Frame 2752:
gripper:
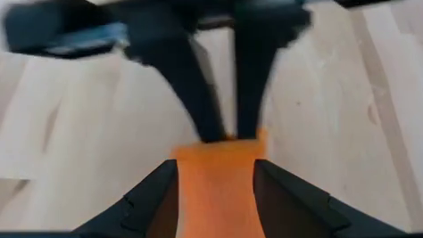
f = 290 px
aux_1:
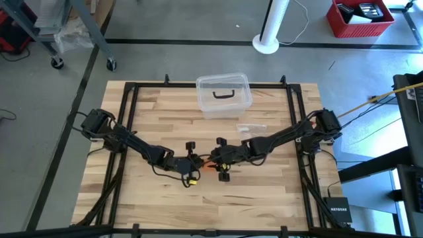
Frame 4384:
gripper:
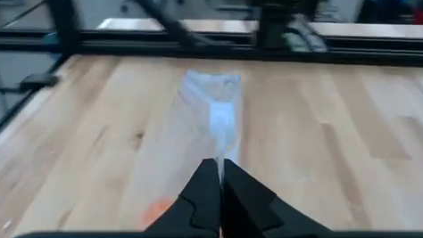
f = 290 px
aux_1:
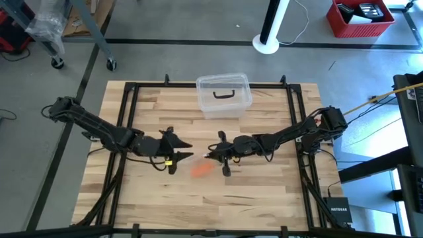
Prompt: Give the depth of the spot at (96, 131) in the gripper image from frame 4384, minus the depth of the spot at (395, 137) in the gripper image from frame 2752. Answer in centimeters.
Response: 12.1 centimeters.

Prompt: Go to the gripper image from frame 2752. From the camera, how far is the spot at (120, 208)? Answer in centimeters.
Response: 6.5 centimeters.

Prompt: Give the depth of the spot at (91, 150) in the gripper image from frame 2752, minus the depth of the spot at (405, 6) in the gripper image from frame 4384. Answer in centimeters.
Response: -199.7 centimeters.

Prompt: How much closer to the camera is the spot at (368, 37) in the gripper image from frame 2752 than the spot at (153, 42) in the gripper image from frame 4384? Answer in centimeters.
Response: 22.8 centimeters.

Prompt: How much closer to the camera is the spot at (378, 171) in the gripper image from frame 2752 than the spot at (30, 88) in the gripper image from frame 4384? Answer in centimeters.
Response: 21.1 centimeters.

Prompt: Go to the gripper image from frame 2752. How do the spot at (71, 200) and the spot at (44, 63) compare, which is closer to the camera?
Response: The spot at (71, 200).

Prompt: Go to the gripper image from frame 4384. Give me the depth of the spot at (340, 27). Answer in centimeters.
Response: 60.2 centimeters.

